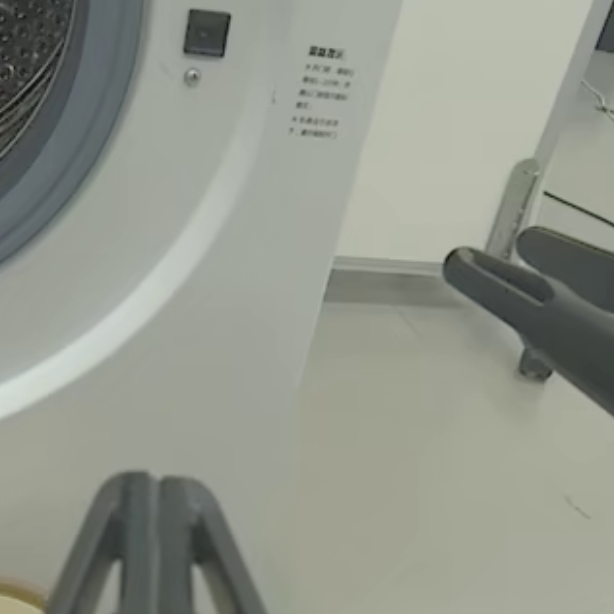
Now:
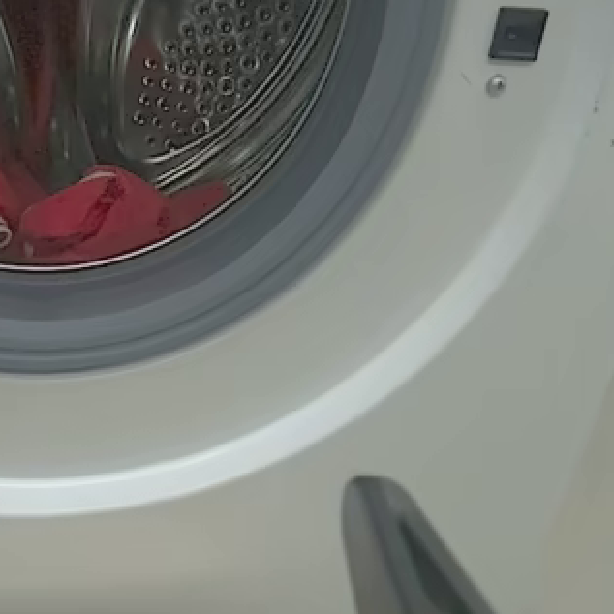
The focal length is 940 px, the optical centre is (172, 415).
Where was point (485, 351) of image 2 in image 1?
[197, 311]
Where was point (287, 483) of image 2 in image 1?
[23, 434]
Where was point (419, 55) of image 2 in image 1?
[120, 48]
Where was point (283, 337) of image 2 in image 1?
[19, 297]
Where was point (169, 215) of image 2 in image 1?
out of view
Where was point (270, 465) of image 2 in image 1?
[11, 414]
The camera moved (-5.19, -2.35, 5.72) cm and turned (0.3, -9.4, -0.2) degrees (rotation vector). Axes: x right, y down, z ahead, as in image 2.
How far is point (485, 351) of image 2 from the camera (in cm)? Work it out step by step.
In image 1: (197, 311)
Lens distortion: small
With the camera's turn undone = (197, 311) rotated by (-0.3, 9.4, 0.2) degrees = (354, 315)
Parallax in x = 354 − 485 = -131 px
Pixels from centre = 354 − 172 = 182 px
Depth = (focal length × move right − pixels from centre × move ahead) ÷ parallax = (940 × (-5.19) − 182 × 5.72) ÷ (-131) = (-4878.6 − 1041.04) ÷ (-131) = -5919.64 ÷ (-131) = 45.2 cm
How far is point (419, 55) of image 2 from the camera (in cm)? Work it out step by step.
In image 1: (120, 48)
Lens distortion: small
With the camera's turn undone = (120, 48) rotated by (-0.3, 9.4, 0.2) degrees = (276, 52)
Parallax in x = 276 − 419 = -143 px
Pixels from centre = 276 − 172 = 104 px
Depth = (focal length × move right − pixels from centre × move ahead) ÷ parallax = (940 × (-5.19) − 104 × 5.72) ÷ (-143) = (-4878.6 − 594.88) ÷ (-143) = -5473.48 ÷ (-143) = 38.3 cm
